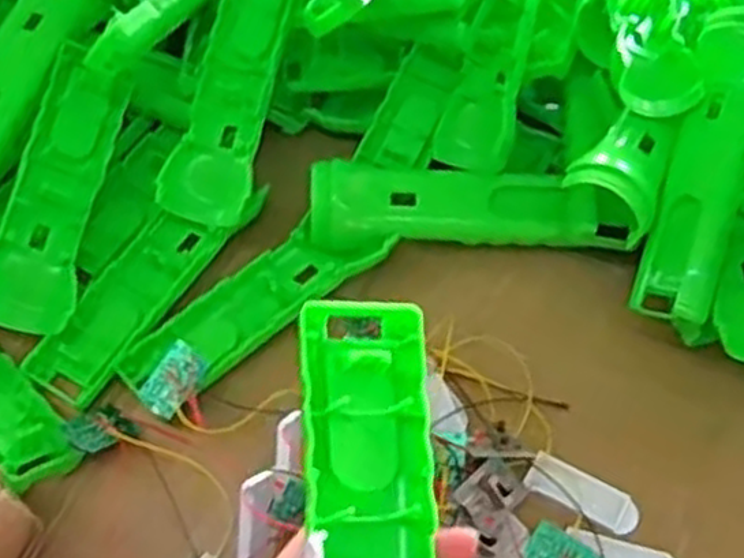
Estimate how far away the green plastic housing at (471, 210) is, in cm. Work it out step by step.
Edges: (309, 198), (632, 218)
Real span ≈ 18.2 cm
Apparent span = sqrt((632 - 309)^2 + (218 - 198)^2) = 324 px
Focal length ≈ 930 px
Distance = focal length * real span / apparent span = 930 * 18.2 / 324 = 52.2 cm
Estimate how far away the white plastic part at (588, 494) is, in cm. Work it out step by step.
Edges: (529, 466), (638, 524)
Real span ≈ 6.2 cm
Apparent span = sqrt((638 - 529)^2 + (524 - 466)^2) = 123 px
Distance = focal length * real span / apparent span = 930 * 6.2 / 123 = 46.9 cm
